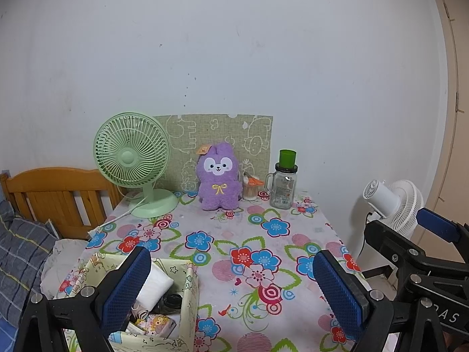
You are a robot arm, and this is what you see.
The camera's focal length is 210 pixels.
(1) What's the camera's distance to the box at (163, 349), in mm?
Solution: 198 mm
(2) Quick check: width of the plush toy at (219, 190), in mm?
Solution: 124 mm
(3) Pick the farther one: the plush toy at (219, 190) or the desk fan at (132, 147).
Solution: The plush toy
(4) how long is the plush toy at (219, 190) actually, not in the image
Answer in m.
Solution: 0.215 m
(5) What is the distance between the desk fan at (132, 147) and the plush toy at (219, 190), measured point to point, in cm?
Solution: 29.2 cm
